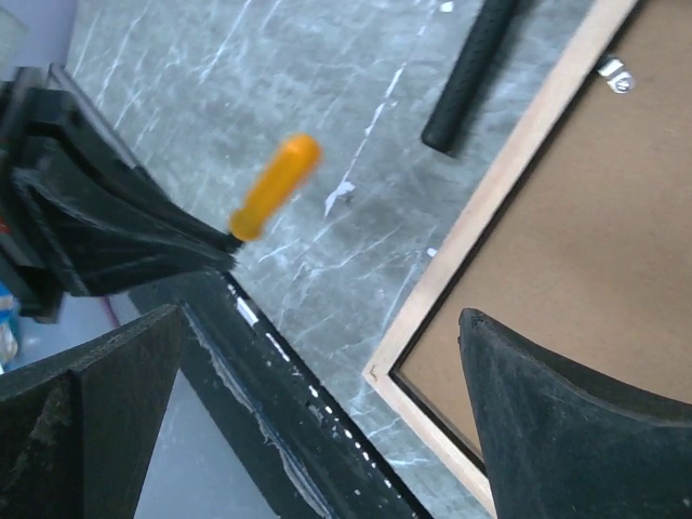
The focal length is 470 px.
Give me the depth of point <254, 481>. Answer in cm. 39.6 centimetres or so.
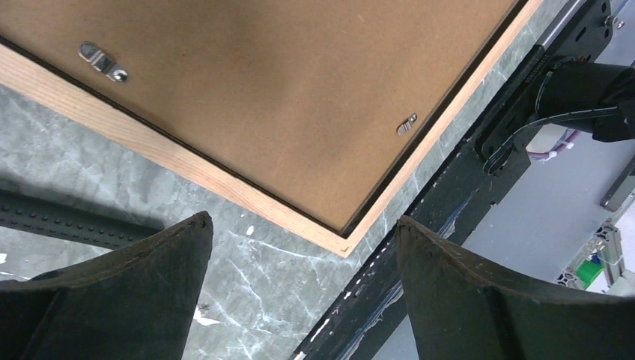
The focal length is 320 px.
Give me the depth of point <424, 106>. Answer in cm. 26.3 centimetres or so.
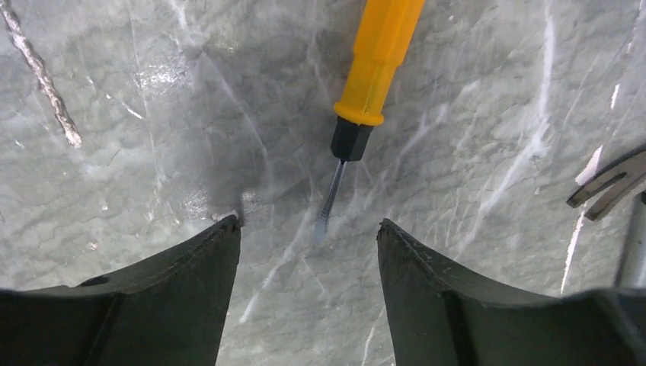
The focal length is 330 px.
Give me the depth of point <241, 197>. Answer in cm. 14.6 centimetres or so.
